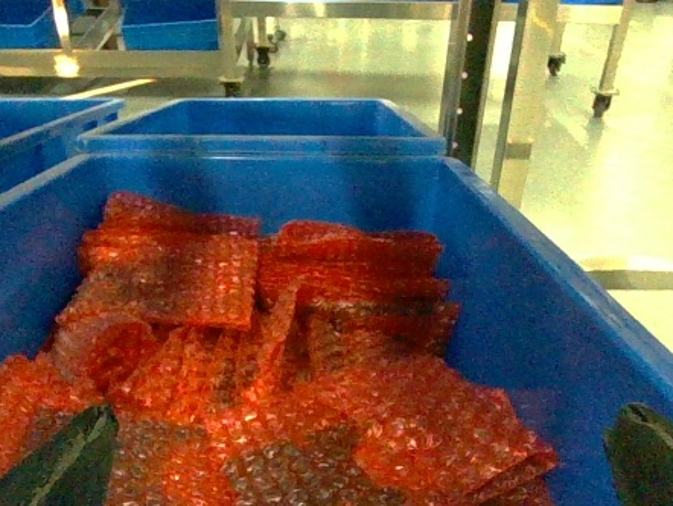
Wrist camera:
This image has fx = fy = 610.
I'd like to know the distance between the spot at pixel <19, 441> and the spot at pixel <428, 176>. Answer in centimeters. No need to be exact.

42 cm

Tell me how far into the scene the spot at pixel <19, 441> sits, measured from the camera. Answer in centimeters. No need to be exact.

25 cm

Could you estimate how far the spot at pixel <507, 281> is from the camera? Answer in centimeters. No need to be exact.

35 cm

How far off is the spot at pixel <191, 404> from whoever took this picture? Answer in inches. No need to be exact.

13 in

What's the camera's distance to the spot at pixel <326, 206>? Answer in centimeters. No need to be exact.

58 cm

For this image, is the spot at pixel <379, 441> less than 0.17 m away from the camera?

No

